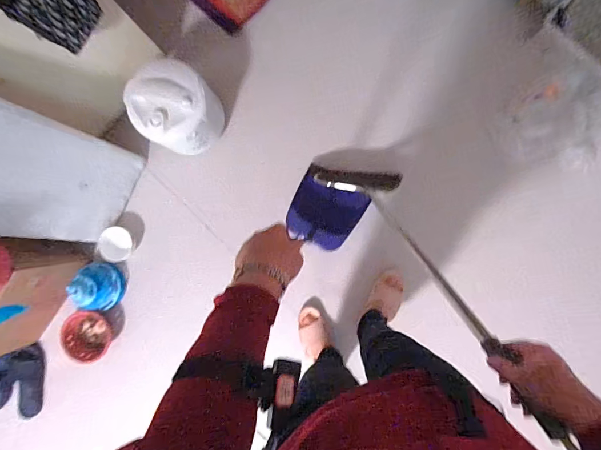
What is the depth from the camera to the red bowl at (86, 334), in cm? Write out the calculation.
Opposite edges: (59, 336), (113, 336)
True size across the view ≈ 20.3 cm
Apparent size = 113 − 59 = 54 px
Focal length ≈ 340 px
Depth = focal length × true size ÷ apparent size = 340 × 20.3 ÷ 54 = 127.8 cm
